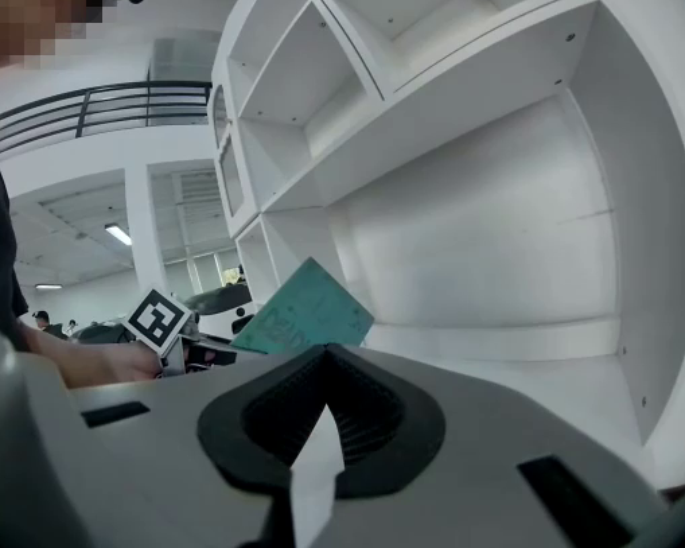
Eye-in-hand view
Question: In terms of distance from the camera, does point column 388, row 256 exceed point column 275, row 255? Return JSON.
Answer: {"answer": true}

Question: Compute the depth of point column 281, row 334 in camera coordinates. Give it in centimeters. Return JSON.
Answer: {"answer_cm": 29.5}

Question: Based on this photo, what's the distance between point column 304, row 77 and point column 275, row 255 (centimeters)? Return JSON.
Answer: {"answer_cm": 49.5}

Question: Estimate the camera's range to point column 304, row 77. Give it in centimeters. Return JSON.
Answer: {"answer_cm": 38.5}

